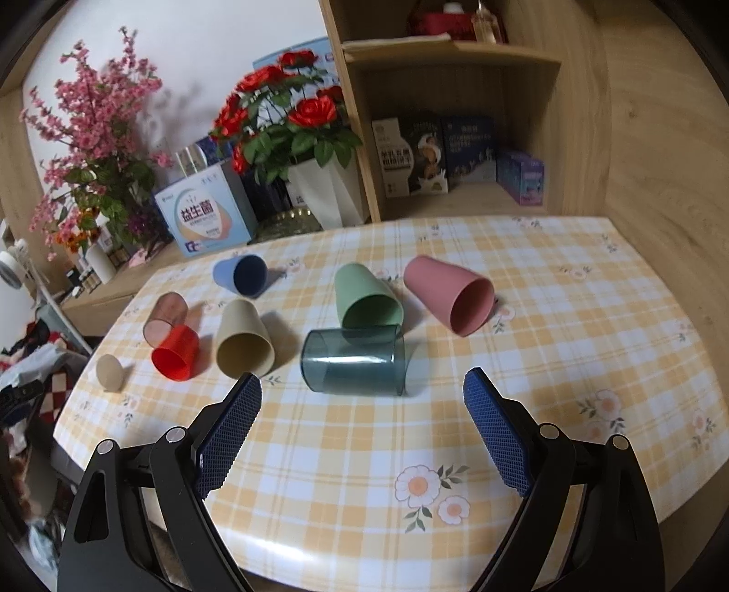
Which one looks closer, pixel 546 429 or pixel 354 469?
pixel 546 429

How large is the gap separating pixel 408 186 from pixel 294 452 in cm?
68.1

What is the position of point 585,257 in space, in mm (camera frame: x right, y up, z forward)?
(392, 79, 368)

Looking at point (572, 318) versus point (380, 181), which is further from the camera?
point (380, 181)

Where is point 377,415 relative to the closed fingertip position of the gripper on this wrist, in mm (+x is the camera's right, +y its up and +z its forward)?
(16, -75, 133)

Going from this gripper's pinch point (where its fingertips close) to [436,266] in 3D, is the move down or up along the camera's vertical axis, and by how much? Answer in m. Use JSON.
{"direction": "up", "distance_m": 0.079}

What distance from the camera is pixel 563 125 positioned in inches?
14.29

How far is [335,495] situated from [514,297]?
32.0 centimetres

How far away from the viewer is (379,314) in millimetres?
346

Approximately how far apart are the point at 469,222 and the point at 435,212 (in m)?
0.128

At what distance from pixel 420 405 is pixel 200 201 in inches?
29.10

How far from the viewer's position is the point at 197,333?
42.1 cm

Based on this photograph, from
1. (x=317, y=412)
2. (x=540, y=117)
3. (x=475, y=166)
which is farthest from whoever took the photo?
(x=475, y=166)

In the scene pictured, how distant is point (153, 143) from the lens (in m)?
0.776

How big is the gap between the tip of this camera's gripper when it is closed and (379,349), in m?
0.115

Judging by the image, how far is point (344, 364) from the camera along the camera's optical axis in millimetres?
249

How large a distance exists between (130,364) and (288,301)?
348mm

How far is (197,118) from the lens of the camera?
72.7 centimetres

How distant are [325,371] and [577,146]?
0.617m

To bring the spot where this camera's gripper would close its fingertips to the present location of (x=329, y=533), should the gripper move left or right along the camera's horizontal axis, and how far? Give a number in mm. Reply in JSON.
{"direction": "left", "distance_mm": 27}

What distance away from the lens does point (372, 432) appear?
24.8 centimetres

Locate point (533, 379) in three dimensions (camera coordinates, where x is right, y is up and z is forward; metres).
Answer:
(0.181, -0.080, 0.247)

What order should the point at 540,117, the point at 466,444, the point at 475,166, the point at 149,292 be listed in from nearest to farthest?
the point at 466,444, the point at 540,117, the point at 149,292, the point at 475,166

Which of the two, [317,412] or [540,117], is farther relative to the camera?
[540,117]

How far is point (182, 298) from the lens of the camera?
44.5 cm

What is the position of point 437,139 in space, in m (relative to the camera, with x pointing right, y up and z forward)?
(0.196, 0.415, 0.610)

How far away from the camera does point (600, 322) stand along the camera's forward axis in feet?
0.881
